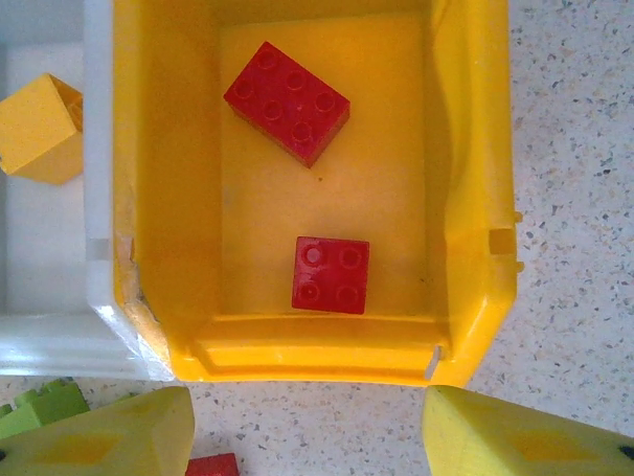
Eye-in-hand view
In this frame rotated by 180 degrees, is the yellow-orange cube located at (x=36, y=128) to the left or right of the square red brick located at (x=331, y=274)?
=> right
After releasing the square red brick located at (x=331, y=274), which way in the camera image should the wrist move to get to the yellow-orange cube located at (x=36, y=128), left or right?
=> left
